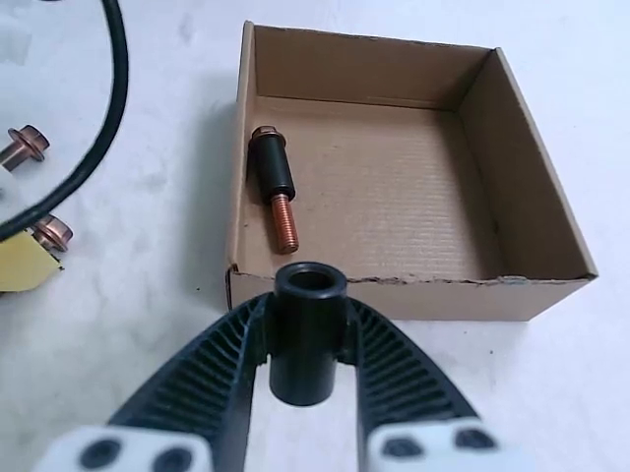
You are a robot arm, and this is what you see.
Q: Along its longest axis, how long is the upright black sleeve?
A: roughly 44 millimetres
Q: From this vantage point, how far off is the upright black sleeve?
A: roughly 125 millimetres
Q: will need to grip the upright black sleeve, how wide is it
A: roughly 22 millimetres
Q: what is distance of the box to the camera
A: roughly 196 millimetres
